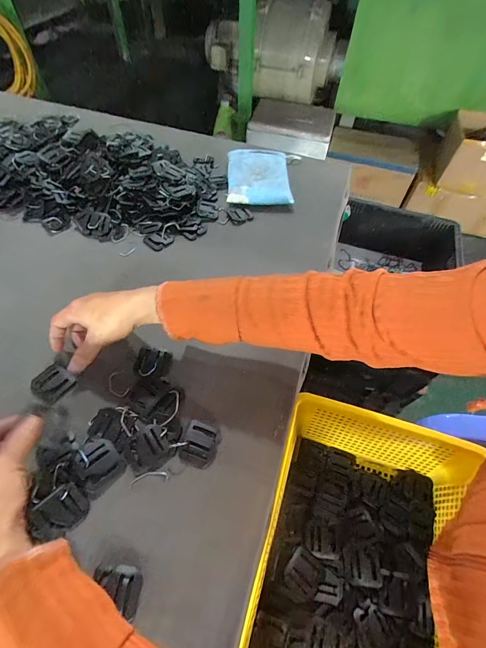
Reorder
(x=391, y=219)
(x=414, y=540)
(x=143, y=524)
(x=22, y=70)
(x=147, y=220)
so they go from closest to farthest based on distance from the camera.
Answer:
1. (x=143, y=524)
2. (x=414, y=540)
3. (x=147, y=220)
4. (x=391, y=219)
5. (x=22, y=70)

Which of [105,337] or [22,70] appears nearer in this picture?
[105,337]

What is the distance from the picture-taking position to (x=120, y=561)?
28.3 cm

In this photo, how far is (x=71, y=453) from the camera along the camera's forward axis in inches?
12.75

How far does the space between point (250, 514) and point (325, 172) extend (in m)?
0.676

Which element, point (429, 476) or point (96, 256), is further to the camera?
point (96, 256)

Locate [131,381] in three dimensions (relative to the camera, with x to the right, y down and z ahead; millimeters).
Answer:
(-131, 68, 377)

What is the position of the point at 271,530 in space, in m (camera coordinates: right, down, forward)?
(0.027, 0.198, 0.308)

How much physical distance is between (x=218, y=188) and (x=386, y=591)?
0.646 m

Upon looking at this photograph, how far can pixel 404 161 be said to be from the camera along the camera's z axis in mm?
1802

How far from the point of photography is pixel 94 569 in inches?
10.94

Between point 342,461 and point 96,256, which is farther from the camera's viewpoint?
point 96,256

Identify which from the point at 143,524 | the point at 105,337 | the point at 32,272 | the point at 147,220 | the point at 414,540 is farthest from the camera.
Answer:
the point at 147,220

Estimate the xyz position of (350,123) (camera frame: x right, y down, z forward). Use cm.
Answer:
(67.7, -126.7, 203.0)

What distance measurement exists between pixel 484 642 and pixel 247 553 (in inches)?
7.14

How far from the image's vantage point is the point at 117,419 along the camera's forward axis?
1.146 feet

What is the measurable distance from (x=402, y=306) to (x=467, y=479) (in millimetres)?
281

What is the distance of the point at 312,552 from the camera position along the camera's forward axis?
382 mm

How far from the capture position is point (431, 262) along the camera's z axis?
2.509ft

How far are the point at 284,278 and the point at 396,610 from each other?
1.251 ft

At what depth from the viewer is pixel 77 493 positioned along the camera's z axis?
0.307 m

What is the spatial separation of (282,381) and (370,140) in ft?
5.892

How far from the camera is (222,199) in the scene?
0.598 metres
